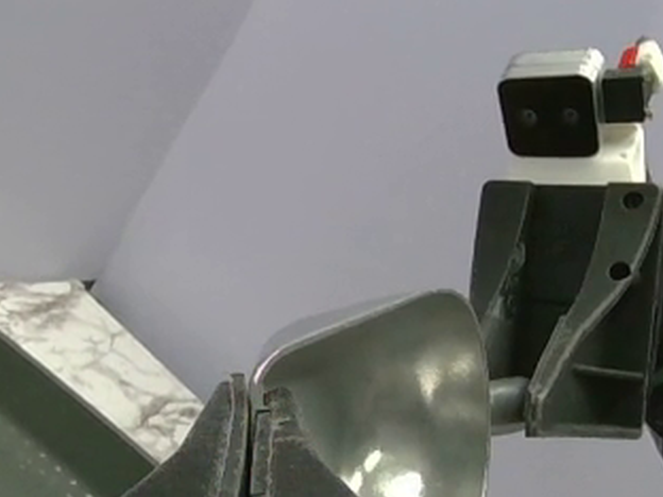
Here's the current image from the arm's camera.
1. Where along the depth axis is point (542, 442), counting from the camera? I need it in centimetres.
83.1 cm
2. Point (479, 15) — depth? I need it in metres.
0.865 m
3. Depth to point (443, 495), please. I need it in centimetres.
22.1 cm
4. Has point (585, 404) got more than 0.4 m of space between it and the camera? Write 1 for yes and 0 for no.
0
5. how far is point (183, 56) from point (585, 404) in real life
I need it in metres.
0.727 m
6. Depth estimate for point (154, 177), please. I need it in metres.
1.028 m
